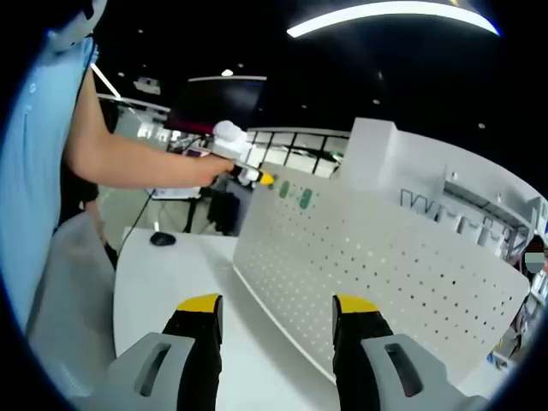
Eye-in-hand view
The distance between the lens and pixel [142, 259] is 414 millimetres.
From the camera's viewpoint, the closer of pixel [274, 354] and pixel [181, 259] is pixel [274, 354].
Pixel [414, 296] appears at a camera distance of 194 millimetres.
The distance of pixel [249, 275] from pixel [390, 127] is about 2893 millimetres.
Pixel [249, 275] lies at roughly 519 millimetres from the camera.
